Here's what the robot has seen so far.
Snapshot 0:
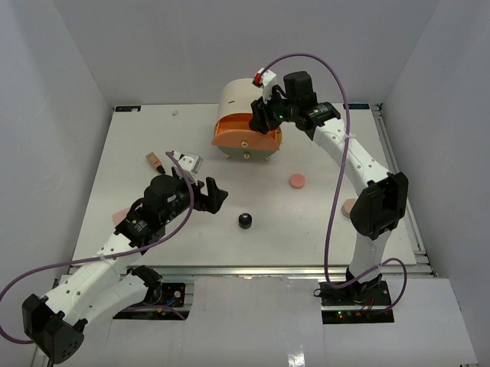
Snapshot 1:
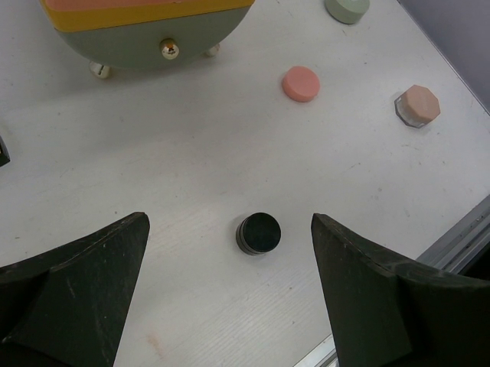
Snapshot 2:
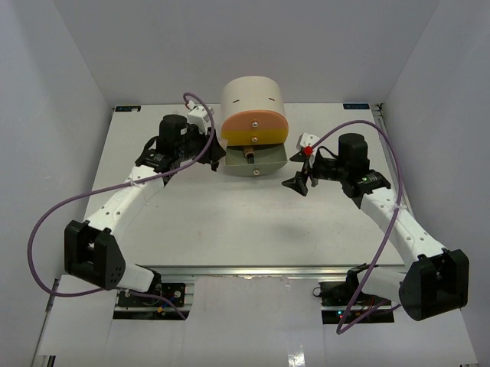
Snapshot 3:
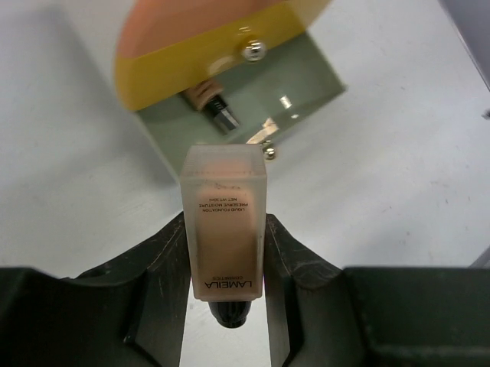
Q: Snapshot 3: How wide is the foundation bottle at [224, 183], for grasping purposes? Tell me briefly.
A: Side to side, the width of the foundation bottle at [224, 183] is about 31 mm.
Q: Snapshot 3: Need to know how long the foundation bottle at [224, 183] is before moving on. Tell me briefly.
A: The physical length of the foundation bottle at [224, 183] comes to roughly 70 mm.
